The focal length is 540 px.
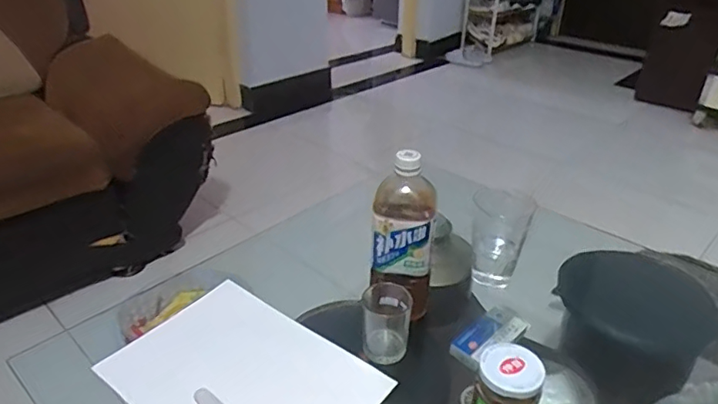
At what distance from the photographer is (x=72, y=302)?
4.676 feet

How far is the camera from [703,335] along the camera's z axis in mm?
978

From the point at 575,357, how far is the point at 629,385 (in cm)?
10.2

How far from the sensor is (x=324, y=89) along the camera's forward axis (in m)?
2.743

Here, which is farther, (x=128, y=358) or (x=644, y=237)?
(x=644, y=237)

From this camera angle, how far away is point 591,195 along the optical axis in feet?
6.874

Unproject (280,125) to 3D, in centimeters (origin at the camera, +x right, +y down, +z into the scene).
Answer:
(-37.2, -36.1, 252.0)

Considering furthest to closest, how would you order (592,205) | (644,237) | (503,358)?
1. (592,205)
2. (644,237)
3. (503,358)

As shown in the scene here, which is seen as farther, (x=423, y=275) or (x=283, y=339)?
(x=283, y=339)

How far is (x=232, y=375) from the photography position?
73.2cm

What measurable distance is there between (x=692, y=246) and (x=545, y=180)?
2.137 ft

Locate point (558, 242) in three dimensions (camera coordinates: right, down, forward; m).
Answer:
(0.510, 0.104, 1.372)

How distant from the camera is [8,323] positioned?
134.7 cm

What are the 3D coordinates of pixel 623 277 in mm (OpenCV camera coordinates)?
(485, 139, 981)

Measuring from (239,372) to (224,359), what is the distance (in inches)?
1.13

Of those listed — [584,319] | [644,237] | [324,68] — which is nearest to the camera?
[584,319]

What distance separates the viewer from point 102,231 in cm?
136.7

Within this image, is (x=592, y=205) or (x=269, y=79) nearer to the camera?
(x=592, y=205)

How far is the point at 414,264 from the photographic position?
65.9 centimetres

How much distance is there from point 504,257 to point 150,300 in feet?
2.303

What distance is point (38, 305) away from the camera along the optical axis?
1.388 meters

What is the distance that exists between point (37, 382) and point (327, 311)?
2.579ft

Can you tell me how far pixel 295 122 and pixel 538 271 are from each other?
1.527 m
